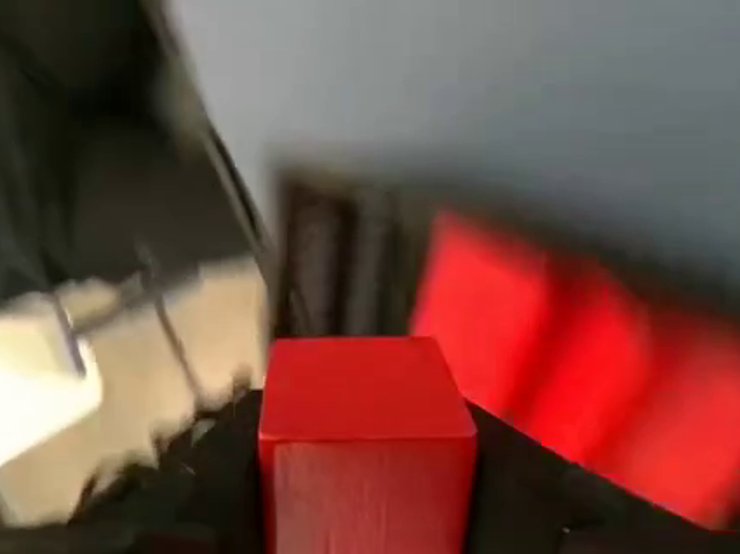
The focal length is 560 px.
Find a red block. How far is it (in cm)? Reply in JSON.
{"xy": [366, 420], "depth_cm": 7.9}
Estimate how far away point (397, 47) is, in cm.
17.4
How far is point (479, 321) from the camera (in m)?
0.166
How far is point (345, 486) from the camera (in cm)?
7.8
